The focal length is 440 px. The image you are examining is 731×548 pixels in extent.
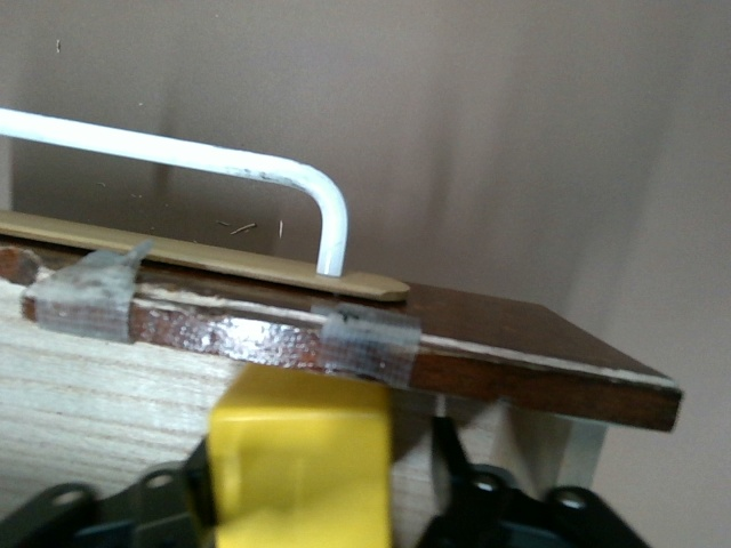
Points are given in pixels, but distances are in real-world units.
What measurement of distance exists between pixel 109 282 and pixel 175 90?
0.688ft

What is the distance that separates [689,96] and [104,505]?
1.078 feet

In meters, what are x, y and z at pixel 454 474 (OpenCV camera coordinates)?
(0.023, 0.053, 0.117)

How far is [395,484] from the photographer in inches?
6.63

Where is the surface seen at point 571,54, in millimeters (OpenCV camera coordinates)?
(115, -126, 249)

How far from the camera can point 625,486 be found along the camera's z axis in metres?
0.301

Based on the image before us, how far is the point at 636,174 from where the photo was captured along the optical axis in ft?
0.854

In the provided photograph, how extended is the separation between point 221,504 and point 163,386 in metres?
0.063

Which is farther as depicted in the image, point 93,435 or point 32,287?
point 93,435

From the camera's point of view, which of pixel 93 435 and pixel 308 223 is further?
pixel 308 223

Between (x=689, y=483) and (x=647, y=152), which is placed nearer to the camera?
(x=647, y=152)

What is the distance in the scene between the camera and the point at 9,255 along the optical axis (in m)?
0.104

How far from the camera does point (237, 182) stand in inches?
10.70

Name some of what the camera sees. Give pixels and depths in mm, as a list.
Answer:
- block [299, 464]: 119 mm

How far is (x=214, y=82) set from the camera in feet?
0.853

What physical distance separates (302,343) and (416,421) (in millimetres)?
87

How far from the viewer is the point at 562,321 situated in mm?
144

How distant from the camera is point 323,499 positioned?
121mm
